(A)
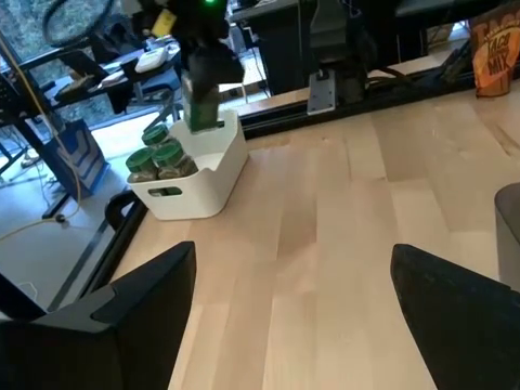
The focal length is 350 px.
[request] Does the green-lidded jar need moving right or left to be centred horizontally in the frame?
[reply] Right.
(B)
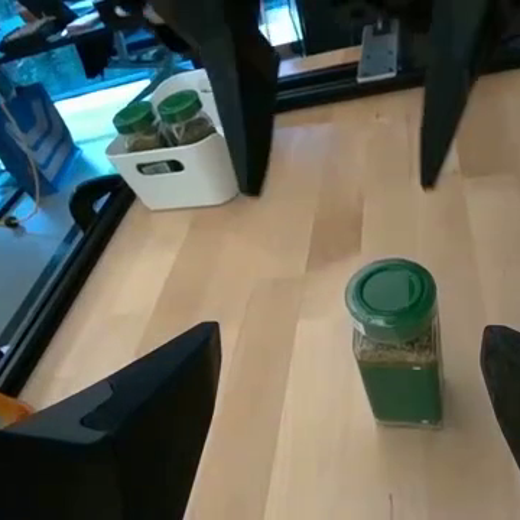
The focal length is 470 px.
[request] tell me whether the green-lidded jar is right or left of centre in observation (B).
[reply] Right.
